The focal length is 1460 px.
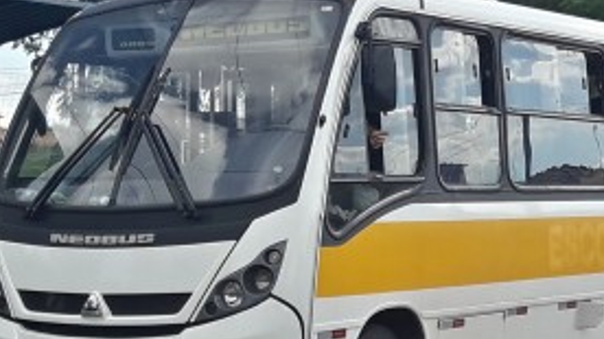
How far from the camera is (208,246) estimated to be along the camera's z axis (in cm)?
854

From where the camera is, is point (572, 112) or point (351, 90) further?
point (572, 112)

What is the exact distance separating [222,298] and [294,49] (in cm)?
172

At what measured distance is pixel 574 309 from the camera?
11698mm

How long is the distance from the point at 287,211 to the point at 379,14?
1.73 metres

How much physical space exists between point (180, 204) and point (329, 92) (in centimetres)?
116

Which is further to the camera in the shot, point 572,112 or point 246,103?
point 572,112

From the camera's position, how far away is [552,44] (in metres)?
11.6

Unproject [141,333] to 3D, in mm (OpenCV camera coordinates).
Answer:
(-946, 966, 8628)

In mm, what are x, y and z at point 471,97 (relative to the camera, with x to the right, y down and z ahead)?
(1217, -518, 10491)

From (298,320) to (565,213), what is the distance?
12.1ft

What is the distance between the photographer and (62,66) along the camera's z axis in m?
9.91

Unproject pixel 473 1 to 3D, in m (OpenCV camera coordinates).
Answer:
(1.26, -1.24, 10.74)

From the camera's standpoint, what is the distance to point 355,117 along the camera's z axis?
9.27 metres

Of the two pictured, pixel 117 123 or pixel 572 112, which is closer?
pixel 117 123

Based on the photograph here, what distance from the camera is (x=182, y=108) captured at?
360 inches

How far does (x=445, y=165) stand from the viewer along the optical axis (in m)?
10.1

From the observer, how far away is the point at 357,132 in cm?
929

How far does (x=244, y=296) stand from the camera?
8522mm

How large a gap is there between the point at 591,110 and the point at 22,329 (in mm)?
5319

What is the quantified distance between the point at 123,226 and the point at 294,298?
1121mm
